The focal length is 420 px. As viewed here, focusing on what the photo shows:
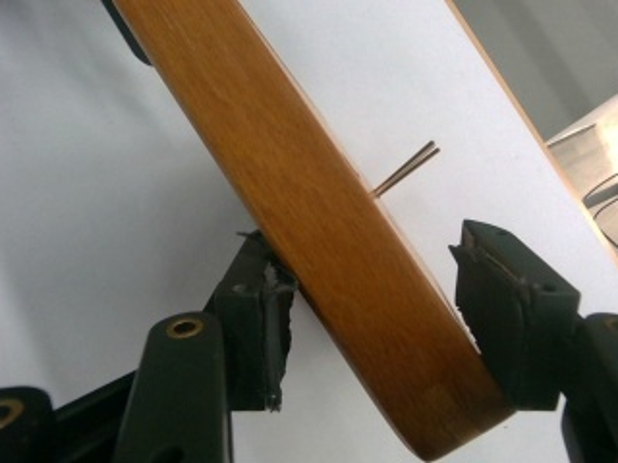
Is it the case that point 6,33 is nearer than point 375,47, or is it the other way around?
point 6,33

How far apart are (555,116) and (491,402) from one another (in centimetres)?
183.6

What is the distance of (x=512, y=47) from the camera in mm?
1587

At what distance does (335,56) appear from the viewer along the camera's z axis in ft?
0.99

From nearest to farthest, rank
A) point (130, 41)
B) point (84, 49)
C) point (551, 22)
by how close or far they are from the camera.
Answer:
point (130, 41) → point (84, 49) → point (551, 22)

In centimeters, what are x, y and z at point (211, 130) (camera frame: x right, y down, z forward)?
(-1.9, -2.0, 8.4)

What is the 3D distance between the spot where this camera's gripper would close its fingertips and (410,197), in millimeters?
177

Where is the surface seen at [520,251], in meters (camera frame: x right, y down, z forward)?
(0.044, 0.004, 0.084)

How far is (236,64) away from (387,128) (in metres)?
0.23

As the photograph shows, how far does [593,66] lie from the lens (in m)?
1.42

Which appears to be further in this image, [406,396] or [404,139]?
[404,139]

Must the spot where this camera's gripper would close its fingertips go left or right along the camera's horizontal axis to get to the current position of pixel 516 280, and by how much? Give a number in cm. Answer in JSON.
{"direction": "right", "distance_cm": 2.1}

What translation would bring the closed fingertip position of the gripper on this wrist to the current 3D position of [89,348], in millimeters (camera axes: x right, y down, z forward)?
(-98, 37, 50)

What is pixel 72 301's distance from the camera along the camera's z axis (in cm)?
16.5

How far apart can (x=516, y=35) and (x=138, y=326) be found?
182.4 cm

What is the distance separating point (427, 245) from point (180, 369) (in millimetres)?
226

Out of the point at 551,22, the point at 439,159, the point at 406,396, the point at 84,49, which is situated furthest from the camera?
the point at 551,22

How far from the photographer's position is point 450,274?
266 millimetres

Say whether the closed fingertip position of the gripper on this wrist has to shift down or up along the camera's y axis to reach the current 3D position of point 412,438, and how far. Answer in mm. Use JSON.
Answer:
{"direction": "down", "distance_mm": 34}

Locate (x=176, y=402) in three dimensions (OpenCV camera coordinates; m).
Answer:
(-0.017, 0.022, 0.055)

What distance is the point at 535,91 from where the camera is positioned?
5.219 ft

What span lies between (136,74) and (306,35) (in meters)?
0.13

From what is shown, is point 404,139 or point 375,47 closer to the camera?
point 404,139

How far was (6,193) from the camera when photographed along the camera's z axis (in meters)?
0.17

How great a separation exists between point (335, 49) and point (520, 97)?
163.4 cm

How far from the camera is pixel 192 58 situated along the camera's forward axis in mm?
85

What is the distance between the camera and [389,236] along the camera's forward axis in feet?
0.27
